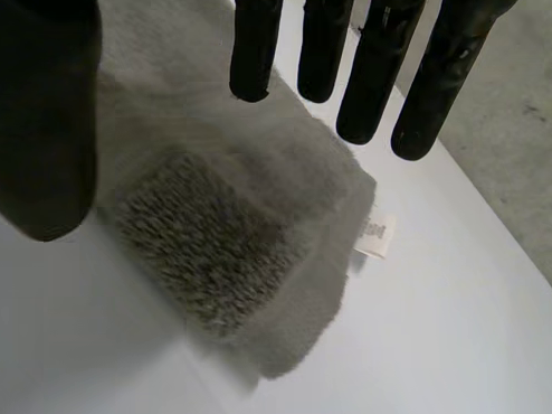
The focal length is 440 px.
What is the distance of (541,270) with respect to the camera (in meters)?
0.60

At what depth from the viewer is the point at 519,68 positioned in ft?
1.78

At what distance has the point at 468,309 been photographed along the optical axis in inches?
15.02

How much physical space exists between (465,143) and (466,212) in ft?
0.43

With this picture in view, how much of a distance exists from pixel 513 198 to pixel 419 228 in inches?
10.80

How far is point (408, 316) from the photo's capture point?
30.8cm

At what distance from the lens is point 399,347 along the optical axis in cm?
28.3

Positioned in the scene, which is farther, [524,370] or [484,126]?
[484,126]

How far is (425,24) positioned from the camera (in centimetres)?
57.2

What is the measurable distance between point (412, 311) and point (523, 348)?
0.595ft

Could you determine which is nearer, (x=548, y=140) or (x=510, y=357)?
(x=510, y=357)

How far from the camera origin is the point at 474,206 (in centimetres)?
54.4

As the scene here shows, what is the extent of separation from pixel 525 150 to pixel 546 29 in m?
0.14

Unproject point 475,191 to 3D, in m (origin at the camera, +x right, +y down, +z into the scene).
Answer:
(0.258, -0.020, 0.581)

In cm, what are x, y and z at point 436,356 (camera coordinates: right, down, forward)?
(11.0, 10.3, 30.8)

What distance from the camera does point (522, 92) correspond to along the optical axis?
551 mm

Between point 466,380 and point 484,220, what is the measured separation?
0.894 ft

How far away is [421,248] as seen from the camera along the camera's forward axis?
375mm

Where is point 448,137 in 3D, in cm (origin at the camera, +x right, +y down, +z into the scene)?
(23.3, -9.5, 60.5)

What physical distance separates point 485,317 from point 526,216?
25.8 centimetres

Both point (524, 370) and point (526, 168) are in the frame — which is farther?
point (526, 168)
